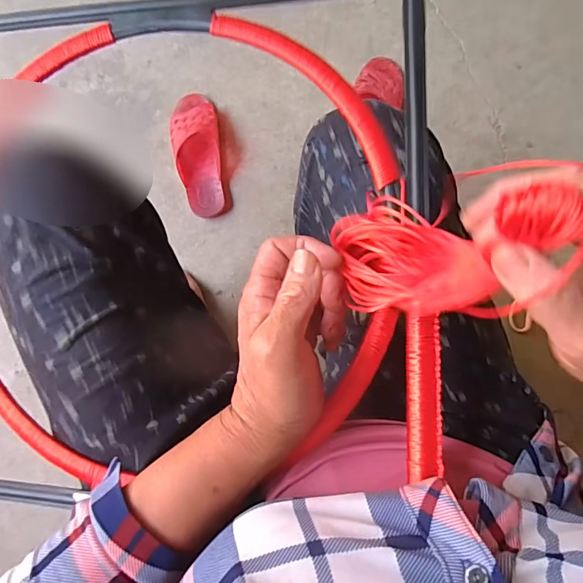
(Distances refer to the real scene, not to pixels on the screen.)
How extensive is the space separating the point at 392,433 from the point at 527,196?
0.182 m

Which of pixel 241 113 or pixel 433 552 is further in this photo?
pixel 241 113

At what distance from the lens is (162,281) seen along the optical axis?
0.389 m

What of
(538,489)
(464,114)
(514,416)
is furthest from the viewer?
(464,114)

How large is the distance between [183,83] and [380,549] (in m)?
0.849

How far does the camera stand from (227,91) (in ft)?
2.644

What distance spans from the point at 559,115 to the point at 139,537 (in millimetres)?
904

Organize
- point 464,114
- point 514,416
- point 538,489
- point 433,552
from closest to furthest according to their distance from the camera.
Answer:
point 433,552, point 538,489, point 514,416, point 464,114

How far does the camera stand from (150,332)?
0.361m

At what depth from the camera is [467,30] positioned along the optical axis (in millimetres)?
775

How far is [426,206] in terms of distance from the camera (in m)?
0.290

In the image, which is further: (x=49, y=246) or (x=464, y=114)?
(x=464, y=114)

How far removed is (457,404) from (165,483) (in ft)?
0.731

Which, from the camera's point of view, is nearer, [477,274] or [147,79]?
[477,274]

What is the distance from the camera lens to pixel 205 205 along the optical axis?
76.2cm

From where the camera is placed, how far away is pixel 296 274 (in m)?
0.241

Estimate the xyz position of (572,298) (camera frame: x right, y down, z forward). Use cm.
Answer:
(13.1, 0.3, 19.3)

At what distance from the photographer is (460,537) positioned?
215 mm

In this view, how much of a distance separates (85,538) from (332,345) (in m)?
0.192

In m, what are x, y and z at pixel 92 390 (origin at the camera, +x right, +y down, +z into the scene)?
(-0.158, 0.079, 0.328)

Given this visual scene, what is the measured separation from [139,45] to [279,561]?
92.4 centimetres

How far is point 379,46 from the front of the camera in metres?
0.785

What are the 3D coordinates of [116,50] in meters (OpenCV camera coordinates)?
(-0.356, -0.490, 0.839)
